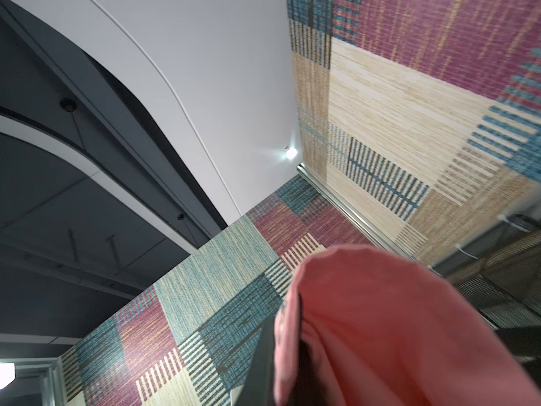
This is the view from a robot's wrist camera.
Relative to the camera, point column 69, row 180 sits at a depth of 233.6 cm.
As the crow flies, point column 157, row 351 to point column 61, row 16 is 138.1 cm.
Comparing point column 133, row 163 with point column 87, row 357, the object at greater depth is point column 133, row 163.
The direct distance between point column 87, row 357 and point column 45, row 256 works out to 216.4 cm.
